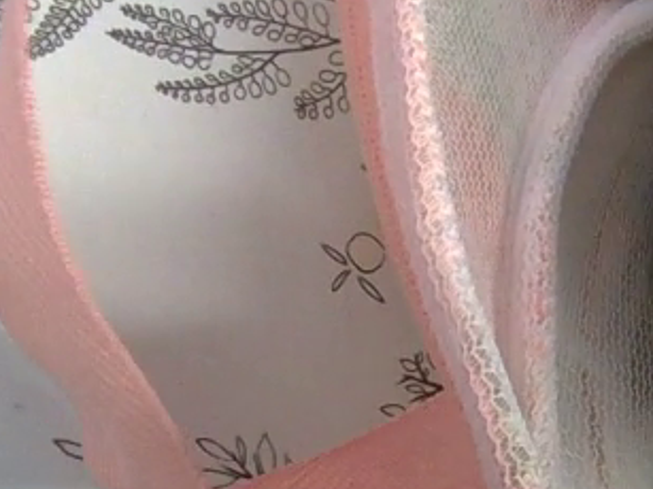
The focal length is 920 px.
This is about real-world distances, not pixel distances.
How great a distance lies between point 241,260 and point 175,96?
0.02 metres

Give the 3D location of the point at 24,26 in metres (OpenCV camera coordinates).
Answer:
(-0.032, -0.024, 0.109)

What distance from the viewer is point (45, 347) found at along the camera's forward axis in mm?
104

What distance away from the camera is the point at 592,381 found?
4.83 inches

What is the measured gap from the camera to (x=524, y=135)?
118 millimetres

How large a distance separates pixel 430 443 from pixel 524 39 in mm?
55

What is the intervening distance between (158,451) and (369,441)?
27 mm

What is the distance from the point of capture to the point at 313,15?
130 millimetres

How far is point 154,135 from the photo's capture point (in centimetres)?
11.5

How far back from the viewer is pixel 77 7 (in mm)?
114

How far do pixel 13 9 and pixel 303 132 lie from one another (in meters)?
0.04

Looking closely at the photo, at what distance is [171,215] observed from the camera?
0.376ft

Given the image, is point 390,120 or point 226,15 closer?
point 390,120

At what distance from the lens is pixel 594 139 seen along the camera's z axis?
0.13 metres

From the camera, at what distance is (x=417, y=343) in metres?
0.13

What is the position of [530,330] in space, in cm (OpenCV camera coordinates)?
(2.4, 1.0, 10.4)

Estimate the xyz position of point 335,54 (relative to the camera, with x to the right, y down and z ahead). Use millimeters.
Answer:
(2, -27, 131)
